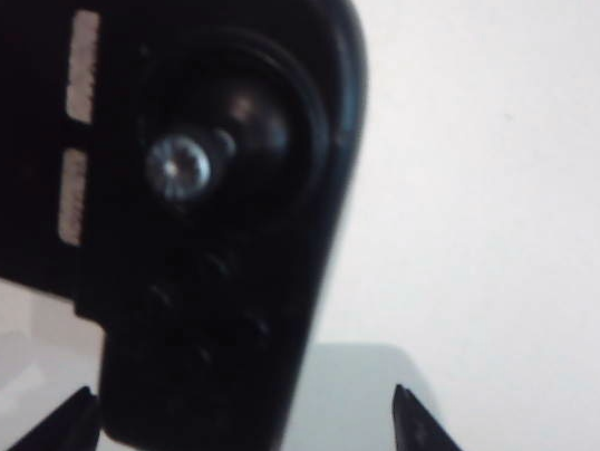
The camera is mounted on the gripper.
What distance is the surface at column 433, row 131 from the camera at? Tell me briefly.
Approximately 115 millimetres.

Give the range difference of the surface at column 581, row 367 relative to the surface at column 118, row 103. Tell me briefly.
Close to 41 millimetres.

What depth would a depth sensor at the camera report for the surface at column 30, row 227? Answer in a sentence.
It's roughly 105 millimetres from the lens.

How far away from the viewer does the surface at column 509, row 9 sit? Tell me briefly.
105 millimetres from the camera.

